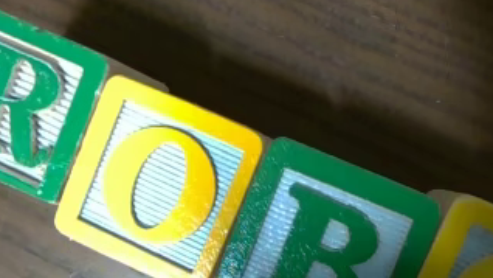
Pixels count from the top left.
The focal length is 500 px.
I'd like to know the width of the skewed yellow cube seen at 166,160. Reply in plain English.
Just about 1.2 inches.
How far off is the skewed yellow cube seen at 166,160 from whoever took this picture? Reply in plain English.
Depth: 3.3 inches.
